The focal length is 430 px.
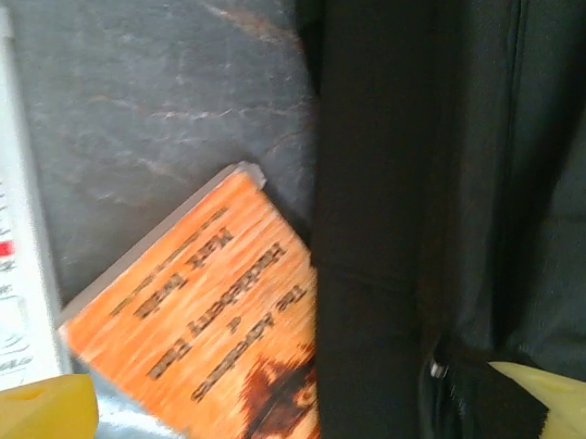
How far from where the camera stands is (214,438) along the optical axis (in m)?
0.199

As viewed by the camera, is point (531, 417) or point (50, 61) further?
point (50, 61)

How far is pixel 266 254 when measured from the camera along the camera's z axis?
0.207 metres

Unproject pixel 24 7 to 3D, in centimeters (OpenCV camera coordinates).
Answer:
(-11.0, -8.7, 17.1)

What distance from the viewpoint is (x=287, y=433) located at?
221mm

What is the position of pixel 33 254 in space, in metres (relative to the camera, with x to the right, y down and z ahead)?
(-0.111, 0.015, 0.178)

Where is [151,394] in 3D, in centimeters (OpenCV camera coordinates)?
(-6.2, 7.7, 18.4)

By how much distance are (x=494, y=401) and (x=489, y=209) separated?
0.075 meters

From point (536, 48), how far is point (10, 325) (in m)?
0.225

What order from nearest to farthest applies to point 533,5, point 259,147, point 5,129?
point 533,5 → point 5,129 → point 259,147

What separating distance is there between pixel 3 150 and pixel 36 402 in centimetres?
13.6

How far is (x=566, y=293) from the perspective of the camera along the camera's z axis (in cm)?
13.8

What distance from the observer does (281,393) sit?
0.218 m

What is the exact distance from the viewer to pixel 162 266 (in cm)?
18.4

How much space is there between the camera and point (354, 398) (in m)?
0.196

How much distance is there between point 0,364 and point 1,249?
0.161 feet

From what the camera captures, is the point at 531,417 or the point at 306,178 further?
the point at 306,178

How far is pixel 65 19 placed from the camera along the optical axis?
17.8cm

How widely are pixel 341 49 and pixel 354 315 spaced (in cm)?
12.1

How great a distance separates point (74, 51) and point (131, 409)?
17.2 centimetres

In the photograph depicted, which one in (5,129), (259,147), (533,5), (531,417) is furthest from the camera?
(259,147)

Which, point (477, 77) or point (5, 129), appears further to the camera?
point (5, 129)

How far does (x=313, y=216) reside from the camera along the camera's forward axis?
0.215 m
